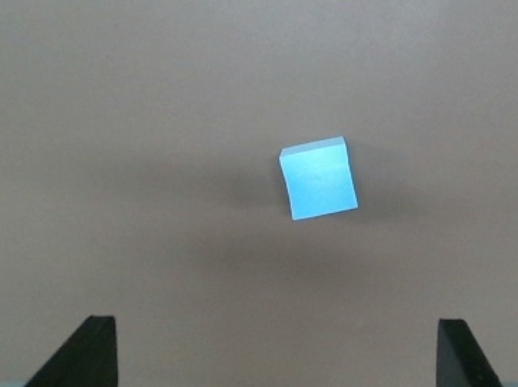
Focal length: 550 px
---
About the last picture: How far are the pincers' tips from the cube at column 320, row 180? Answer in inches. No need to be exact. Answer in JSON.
{"result_in": 13}
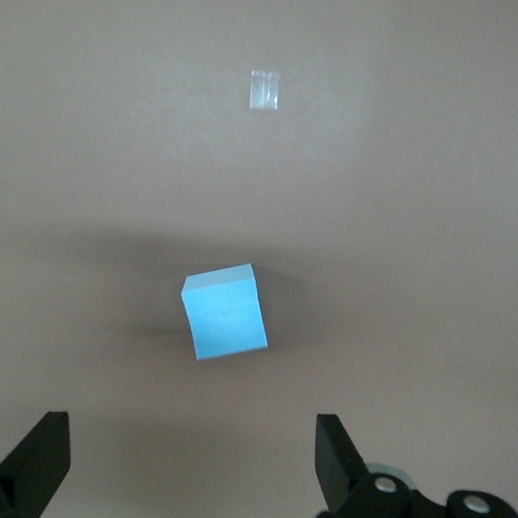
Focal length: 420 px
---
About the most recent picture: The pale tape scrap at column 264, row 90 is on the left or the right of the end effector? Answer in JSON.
{"result": "right"}
